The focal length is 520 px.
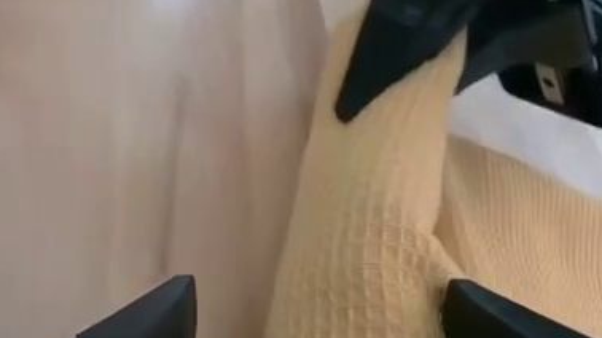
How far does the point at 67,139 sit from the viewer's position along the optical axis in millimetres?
136

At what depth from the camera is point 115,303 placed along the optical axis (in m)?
0.115

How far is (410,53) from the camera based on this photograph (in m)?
0.157

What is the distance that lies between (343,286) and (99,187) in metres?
0.068

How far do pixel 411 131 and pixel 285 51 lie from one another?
0.305 feet

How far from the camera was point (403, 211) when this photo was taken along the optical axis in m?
0.121

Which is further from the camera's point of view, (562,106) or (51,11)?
(562,106)

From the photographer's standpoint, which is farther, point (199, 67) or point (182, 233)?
point (199, 67)

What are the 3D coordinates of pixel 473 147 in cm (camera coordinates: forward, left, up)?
(23.8, -7.7, 0.9)

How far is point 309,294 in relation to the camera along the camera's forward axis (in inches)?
4.40

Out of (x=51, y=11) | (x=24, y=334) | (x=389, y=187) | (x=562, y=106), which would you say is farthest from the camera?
(x=562, y=106)

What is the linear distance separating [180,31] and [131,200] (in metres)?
0.081

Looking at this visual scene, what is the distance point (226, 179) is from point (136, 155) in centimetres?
2.8

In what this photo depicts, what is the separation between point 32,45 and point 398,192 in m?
0.112

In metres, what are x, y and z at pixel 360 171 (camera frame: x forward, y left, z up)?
(0.134, -0.015, -0.001)

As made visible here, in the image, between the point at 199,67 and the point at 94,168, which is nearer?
the point at 94,168

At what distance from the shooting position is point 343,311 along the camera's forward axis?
0.105 meters

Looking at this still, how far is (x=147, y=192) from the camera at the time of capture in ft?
0.454

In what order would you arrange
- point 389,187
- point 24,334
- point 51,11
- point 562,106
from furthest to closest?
point 562,106
point 51,11
point 389,187
point 24,334

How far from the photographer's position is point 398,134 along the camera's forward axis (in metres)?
0.142

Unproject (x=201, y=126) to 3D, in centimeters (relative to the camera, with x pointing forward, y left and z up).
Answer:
(16.4, 3.2, 1.3)

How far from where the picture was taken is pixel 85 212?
0.410 feet

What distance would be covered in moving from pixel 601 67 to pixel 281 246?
5.72 inches
